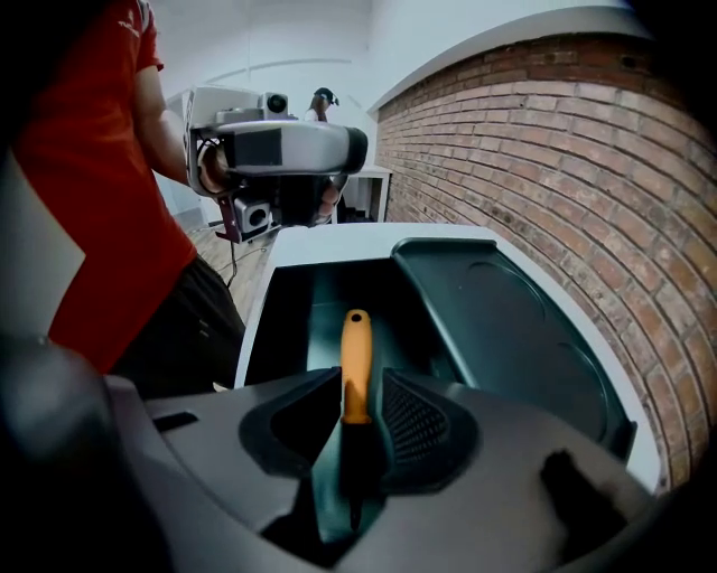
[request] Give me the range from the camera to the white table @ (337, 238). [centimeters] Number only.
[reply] 32.2
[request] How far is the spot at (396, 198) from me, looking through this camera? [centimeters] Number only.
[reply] 138.2
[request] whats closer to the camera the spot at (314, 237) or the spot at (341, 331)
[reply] spot at (341, 331)
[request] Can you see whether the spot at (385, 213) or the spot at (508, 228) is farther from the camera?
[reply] spot at (385, 213)
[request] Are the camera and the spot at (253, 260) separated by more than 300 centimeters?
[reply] No
